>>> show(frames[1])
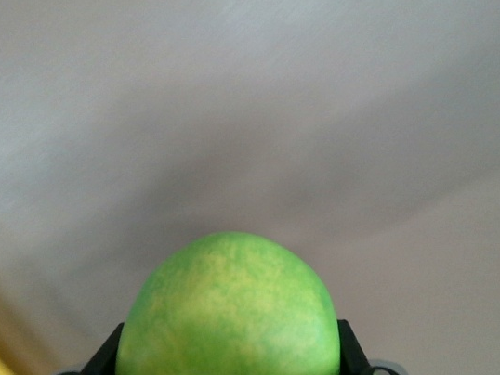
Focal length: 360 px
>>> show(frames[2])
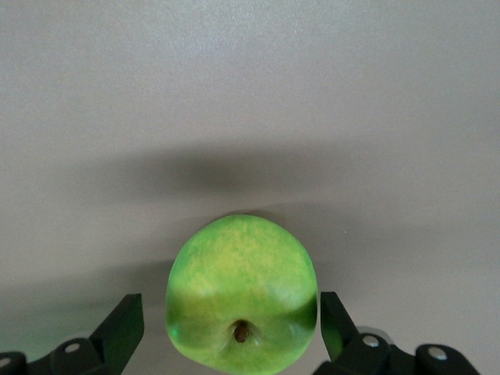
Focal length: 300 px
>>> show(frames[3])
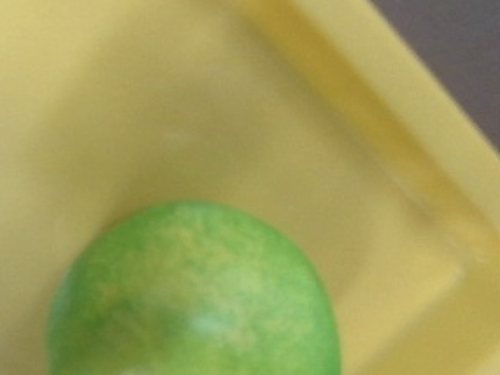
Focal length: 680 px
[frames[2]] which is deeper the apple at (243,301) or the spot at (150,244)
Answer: spot at (150,244)
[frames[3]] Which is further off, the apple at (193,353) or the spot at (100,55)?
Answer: spot at (100,55)
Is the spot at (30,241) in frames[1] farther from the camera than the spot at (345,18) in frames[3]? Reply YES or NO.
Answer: YES.
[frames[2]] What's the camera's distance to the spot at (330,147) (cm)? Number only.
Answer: 17.7
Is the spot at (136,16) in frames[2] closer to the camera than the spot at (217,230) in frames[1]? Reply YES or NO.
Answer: YES.
